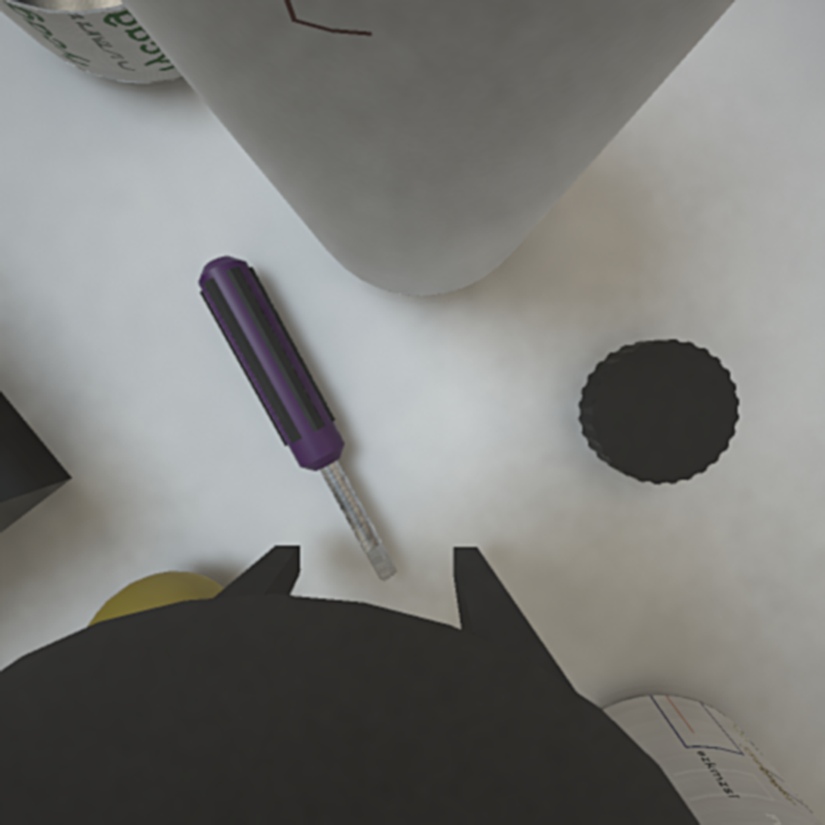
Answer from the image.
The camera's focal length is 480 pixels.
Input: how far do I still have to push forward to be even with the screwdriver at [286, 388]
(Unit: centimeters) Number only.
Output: 0.5
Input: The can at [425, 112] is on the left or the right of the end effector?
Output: right
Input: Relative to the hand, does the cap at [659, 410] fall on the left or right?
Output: right
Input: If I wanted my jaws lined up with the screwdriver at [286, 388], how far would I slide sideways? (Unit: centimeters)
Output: 2.4 left
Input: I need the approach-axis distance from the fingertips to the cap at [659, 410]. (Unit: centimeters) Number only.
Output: 0.8
